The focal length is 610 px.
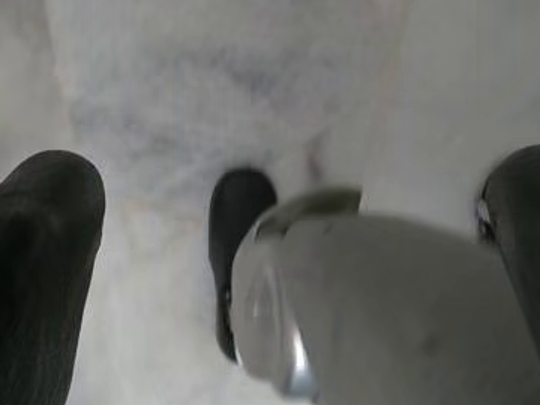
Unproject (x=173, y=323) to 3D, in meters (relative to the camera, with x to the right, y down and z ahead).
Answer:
(-0.097, 0.119, 0.619)

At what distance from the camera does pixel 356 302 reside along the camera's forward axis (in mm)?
170

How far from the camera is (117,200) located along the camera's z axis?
1.927 feet

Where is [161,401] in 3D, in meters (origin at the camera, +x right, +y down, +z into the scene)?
(-0.112, 0.202, 0.641)

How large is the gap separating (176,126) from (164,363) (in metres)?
0.240

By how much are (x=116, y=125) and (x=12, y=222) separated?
519mm

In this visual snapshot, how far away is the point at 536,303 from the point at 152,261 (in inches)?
21.17

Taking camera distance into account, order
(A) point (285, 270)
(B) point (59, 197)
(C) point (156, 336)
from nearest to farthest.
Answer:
1. (B) point (59, 197)
2. (A) point (285, 270)
3. (C) point (156, 336)

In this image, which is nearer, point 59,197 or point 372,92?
point 59,197

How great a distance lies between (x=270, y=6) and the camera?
56.8cm

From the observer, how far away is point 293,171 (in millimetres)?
605

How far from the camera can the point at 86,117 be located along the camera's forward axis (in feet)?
1.873

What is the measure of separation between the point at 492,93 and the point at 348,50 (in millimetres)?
155

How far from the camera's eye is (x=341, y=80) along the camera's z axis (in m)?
0.593

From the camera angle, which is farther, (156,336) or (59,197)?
(156,336)

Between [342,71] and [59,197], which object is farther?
[342,71]

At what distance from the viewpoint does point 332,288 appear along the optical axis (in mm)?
187

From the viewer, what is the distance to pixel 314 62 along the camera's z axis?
0.586 metres

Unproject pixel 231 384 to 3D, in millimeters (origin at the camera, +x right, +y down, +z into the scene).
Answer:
(-40, 186, 644)

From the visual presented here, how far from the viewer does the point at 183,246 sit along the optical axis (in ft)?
1.980

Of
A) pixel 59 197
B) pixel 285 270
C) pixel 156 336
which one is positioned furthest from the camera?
pixel 156 336

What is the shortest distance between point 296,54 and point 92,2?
198 mm
